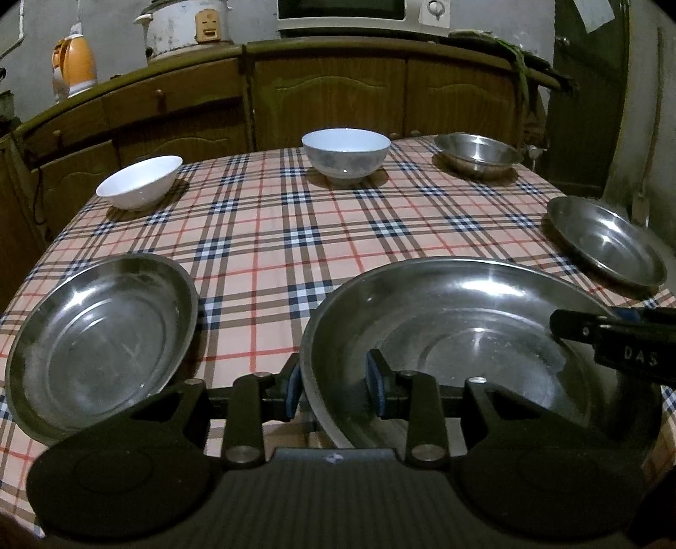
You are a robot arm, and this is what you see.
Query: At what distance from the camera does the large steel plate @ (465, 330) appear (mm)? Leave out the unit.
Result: 214
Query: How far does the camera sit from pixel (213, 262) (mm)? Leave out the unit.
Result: 319
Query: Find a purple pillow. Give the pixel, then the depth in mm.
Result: can't see any purple pillow
